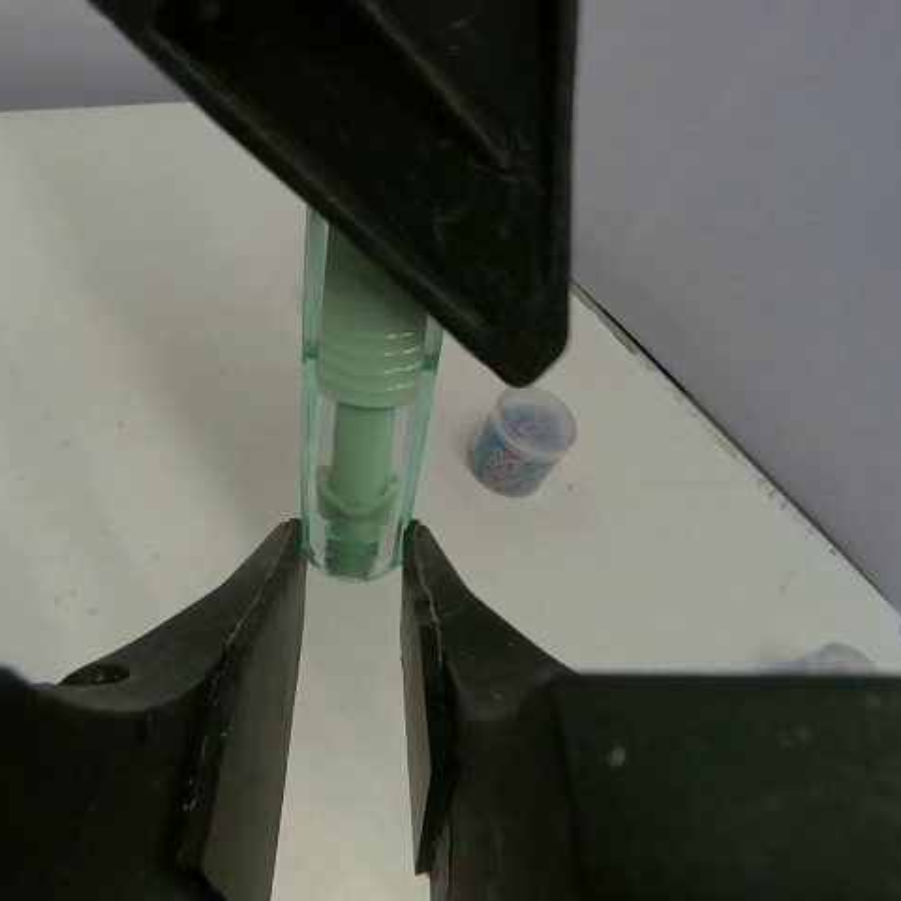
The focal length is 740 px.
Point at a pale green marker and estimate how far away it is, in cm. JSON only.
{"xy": [370, 355], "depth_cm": 13.1}
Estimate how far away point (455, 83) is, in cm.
10.4
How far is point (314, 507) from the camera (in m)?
0.142
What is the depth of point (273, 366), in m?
0.520
